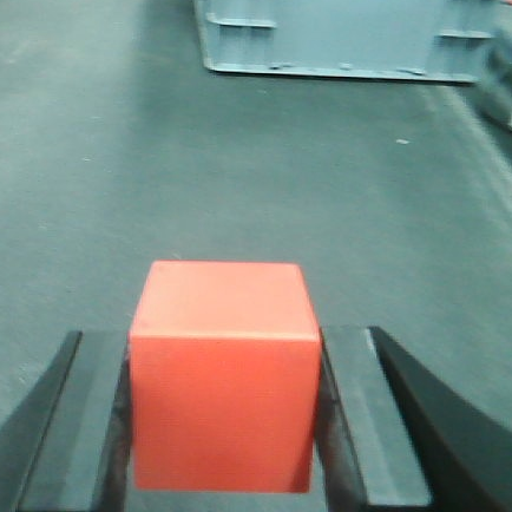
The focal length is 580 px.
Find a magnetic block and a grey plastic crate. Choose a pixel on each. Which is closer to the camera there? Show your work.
Magnetic block: pixel (224, 376), depth ~ 10.1 cm
Grey plastic crate: pixel (347, 11), depth ~ 74.9 cm
Compare the depths: 10.1 < 74.9
Closer: magnetic block
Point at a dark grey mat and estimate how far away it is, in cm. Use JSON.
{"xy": [17, 182], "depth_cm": 54.9}
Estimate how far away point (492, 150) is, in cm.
65.9
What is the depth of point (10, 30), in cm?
88.3
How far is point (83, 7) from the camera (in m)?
1.00
